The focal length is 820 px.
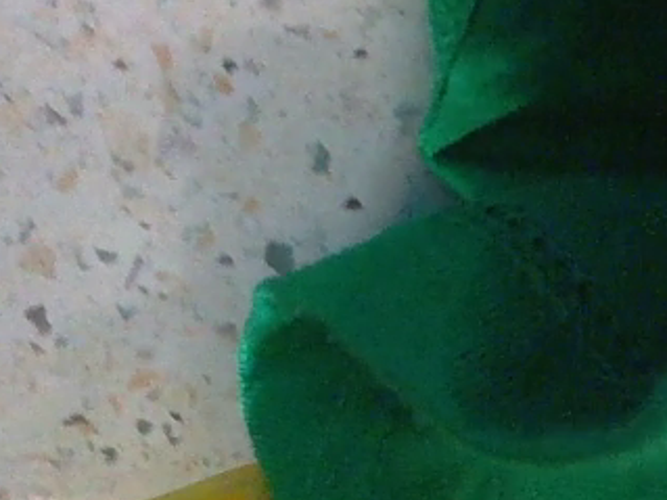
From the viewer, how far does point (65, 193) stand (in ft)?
0.287

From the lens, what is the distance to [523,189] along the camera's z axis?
0.279 feet

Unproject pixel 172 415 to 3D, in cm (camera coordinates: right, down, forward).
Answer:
(-1.8, 1.9, 9.2)

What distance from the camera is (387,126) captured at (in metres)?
0.089

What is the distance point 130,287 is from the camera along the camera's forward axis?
0.090m

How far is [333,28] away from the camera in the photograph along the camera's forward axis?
8.7cm

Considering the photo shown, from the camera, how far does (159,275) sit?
3.53 inches

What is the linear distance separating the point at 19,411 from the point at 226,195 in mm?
34

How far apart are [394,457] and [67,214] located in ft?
0.141

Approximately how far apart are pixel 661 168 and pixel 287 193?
4.0 centimetres

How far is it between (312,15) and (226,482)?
0.050 m

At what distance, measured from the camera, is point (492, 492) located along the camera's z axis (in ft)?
0.288

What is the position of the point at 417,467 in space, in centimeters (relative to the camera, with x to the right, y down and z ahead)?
(0.8, 2.1, 8.1)

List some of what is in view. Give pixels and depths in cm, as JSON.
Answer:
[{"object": "cloth", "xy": [622, 126], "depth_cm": 8.7}]

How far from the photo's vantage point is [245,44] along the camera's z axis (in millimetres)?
86
